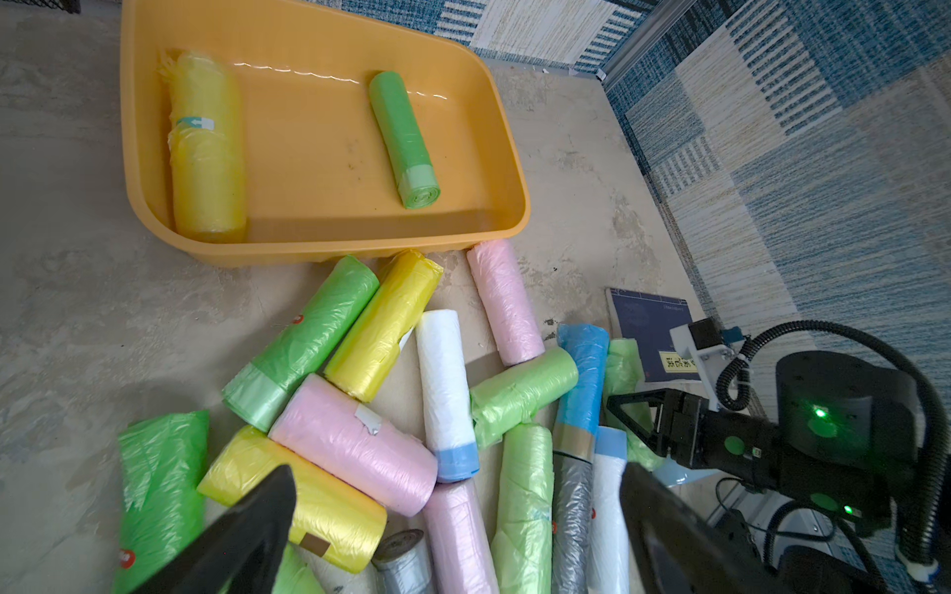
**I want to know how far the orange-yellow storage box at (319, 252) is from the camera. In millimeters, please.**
264 mm

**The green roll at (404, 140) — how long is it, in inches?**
6.0 in

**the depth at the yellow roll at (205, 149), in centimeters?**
26.5 cm

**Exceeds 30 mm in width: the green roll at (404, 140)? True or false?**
true

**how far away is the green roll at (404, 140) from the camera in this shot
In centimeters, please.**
36.0 cm

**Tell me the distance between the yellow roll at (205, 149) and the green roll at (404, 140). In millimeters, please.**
178 mm

